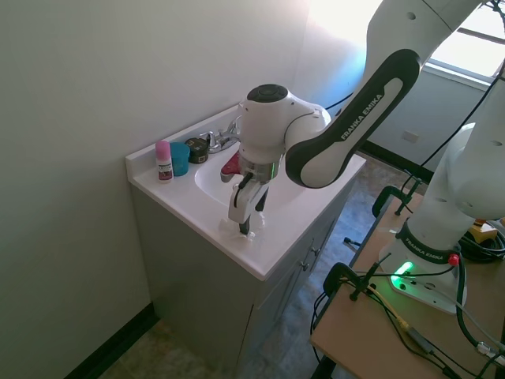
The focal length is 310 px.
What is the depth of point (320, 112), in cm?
56.8
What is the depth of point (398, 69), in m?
0.424
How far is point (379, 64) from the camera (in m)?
0.435
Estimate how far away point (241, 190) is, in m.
0.594
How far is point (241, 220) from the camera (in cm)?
63.2
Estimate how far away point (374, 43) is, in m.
0.447
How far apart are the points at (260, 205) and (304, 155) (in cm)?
31.5
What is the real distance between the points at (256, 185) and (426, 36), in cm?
37.0
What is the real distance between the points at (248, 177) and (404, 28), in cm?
34.8
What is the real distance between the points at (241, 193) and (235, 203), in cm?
2.3
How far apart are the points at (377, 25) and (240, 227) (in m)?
0.480
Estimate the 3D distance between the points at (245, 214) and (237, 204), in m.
0.029
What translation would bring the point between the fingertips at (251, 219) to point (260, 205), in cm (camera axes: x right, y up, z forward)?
2.4, 3.5, 1.1
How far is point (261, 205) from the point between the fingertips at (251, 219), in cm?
4.5
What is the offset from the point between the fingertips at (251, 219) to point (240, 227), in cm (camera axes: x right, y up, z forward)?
-2.6, -1.2, -4.8
